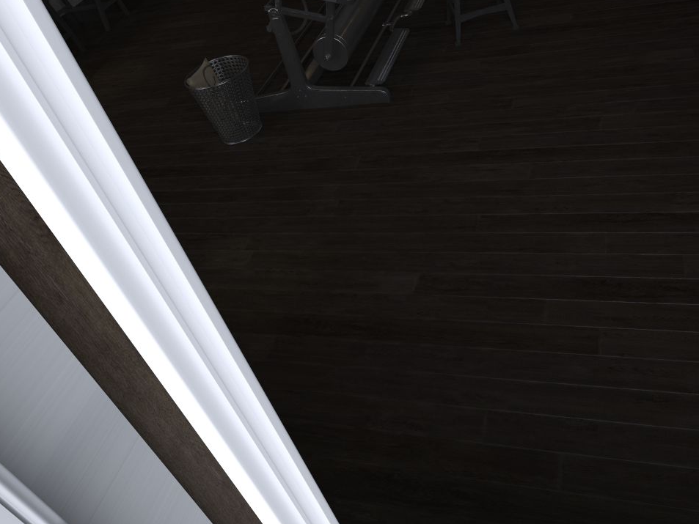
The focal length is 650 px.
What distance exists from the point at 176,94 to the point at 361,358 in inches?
107

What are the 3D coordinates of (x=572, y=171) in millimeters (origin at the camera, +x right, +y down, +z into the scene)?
(897, -366, 2584)

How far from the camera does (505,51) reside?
3463 mm

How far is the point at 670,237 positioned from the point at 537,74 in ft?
4.37

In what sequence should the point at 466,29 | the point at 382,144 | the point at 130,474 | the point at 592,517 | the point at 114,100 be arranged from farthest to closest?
the point at 114,100 → the point at 466,29 → the point at 382,144 → the point at 592,517 → the point at 130,474

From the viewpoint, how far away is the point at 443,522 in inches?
67.0

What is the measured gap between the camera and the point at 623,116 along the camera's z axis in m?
2.76

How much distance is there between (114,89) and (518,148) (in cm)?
305

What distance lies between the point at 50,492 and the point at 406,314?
167 centimetres

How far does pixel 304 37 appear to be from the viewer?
4.34 m

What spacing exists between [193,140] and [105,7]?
108 inches

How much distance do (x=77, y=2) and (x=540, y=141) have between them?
566 cm

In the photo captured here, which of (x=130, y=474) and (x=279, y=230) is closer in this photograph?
(x=130, y=474)

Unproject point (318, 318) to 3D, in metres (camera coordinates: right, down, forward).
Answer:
(-0.11, 0.20, 2.36)

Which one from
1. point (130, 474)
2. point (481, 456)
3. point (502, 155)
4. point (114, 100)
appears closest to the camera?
point (130, 474)

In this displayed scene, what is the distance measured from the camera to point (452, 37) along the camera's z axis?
3.76 m

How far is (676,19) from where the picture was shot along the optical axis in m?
3.24

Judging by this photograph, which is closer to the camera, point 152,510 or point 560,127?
point 152,510

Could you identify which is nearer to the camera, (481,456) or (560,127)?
(481,456)

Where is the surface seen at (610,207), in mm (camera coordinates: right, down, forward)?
(964, -203, 2378)

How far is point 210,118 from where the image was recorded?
3425 mm

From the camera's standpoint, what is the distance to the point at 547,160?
2672 millimetres

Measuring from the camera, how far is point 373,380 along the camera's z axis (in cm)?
209
